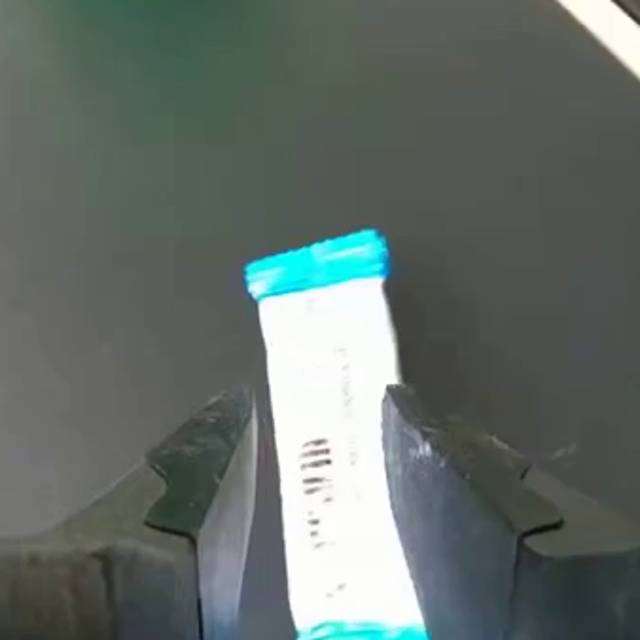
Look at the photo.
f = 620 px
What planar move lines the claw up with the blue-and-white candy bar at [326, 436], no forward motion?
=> right 2 millimeters / down 14 millimeters
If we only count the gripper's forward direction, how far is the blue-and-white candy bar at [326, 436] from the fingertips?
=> 16 millimeters
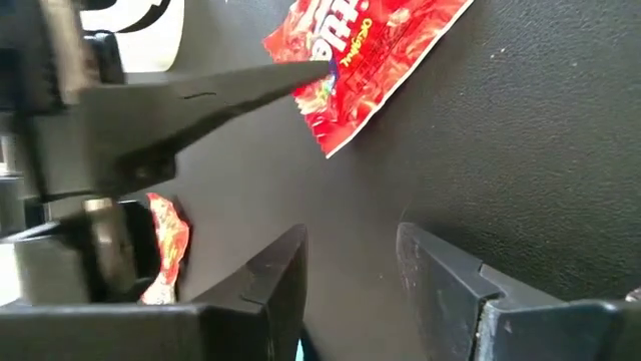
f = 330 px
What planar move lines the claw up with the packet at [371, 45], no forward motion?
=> right 5 millimeters / up 60 millimeters
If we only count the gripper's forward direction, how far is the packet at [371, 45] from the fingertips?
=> 28 millimeters
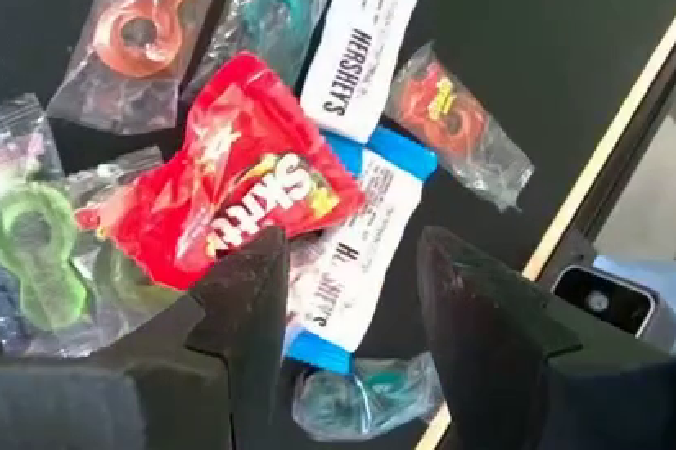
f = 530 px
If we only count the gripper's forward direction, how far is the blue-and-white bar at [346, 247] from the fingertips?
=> 78 millimeters
